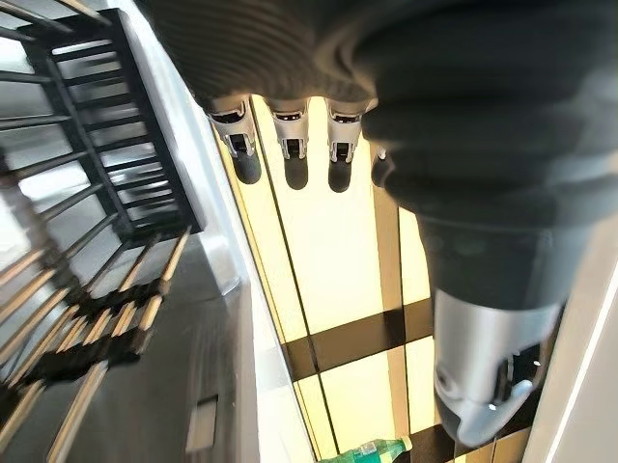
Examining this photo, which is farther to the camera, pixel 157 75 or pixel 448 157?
pixel 157 75

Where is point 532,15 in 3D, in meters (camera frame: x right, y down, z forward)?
(0.031, -0.033, 0.042)

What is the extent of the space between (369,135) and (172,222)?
319 mm

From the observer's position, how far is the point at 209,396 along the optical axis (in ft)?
0.908

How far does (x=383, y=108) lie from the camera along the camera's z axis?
0.062 m

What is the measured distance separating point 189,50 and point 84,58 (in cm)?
28.8

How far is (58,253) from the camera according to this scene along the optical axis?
0.213m

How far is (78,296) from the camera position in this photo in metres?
0.222

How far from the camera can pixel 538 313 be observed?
65 millimetres

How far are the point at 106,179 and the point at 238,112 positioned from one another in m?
0.262

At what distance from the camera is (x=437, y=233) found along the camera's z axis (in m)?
0.065

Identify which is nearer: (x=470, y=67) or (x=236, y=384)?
(x=470, y=67)

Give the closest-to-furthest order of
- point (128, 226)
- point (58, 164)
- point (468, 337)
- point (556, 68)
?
point (556, 68), point (468, 337), point (58, 164), point (128, 226)

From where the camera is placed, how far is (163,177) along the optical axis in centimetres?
31.9

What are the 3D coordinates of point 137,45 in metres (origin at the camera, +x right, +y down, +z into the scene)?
(-0.160, -0.183, 0.272)

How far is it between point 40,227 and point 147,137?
14.0 centimetres

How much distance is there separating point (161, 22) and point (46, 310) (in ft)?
0.675

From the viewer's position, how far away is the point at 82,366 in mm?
159

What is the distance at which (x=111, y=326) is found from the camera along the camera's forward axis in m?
0.189

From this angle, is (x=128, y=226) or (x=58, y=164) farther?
(x=128, y=226)

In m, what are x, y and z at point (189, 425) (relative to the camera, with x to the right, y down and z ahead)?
(-0.105, 0.148, 0.253)

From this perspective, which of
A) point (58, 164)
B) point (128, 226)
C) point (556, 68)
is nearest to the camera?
point (556, 68)

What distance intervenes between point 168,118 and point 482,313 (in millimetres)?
332
